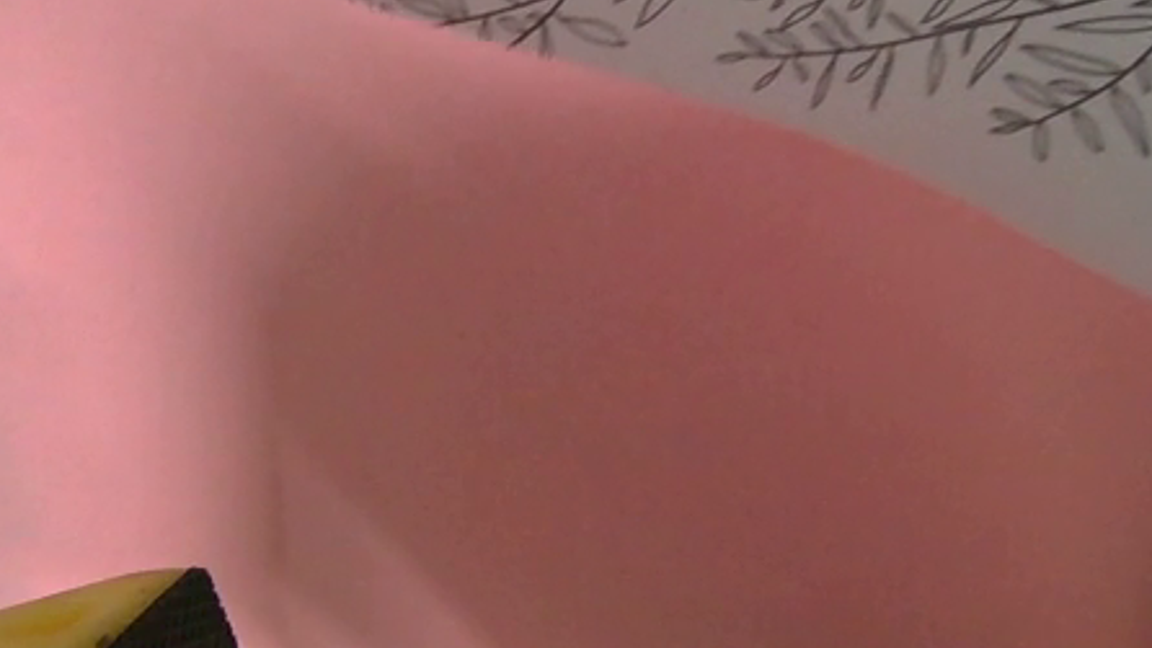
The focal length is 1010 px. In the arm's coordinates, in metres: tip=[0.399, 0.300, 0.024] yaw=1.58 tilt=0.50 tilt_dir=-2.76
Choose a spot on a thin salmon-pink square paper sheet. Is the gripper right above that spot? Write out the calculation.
Thin salmon-pink square paper sheet: pixel (654, 478)
Going straight down, the gripper lands at: (740, 578)
Error right in the image ≈ -0.008 m
Error up in the image ≈ 0.009 m
Image right, in the arm's axes = (cos(yaw), sin(yaw)) = (cos(1.58), sin(1.58)) = (-0.009, 1.000)
Image up, in the arm's axes = (-sin(yaw), cos(yaw)) = (-1.000, -0.009)
Move = error right * image right + error up * image up = -0.008 * (-0.009, 1.000) + 0.009 * (-1.000, -0.009) = (-0.009, -0.008) m
Goal = tip + move = (0.399, 0.300) + (-0.009, -0.008) = (0.390, 0.292) m
Distance to move = sqrt((-0.009)^2 + (-0.008)^2) = 0.012 m
Lined up (within 0.02 m)? 0.012 < 0.02, so yes
